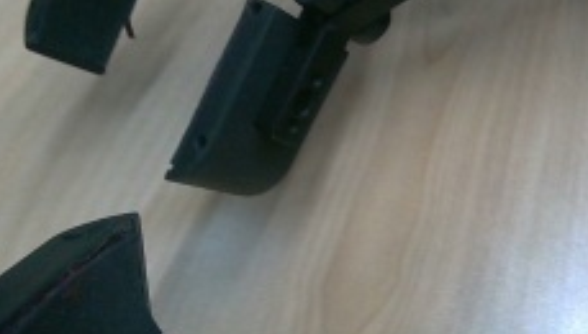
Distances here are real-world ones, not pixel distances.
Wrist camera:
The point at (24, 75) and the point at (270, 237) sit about 5.0 inches from each other.
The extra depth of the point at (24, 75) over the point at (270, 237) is 2.1 inches.
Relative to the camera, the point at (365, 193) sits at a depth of 7.7 inches.
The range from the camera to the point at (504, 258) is 6.9 inches.
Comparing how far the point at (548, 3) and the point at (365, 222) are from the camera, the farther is the point at (548, 3).
